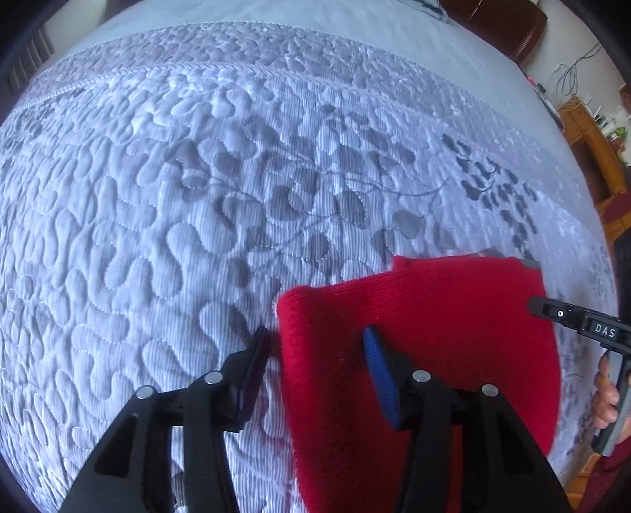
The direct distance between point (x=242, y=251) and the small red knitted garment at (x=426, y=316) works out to 11 cm.
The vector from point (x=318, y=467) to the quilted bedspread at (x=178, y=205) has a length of 16 cm.
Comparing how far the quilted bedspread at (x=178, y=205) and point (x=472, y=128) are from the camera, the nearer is the quilted bedspread at (x=178, y=205).
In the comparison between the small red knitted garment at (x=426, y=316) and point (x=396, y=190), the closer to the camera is the small red knitted garment at (x=426, y=316).
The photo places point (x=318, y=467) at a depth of 9 cm.
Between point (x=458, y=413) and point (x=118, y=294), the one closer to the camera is point (x=458, y=413).
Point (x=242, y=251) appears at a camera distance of 13 cm.
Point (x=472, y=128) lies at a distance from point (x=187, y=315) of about 38 cm.
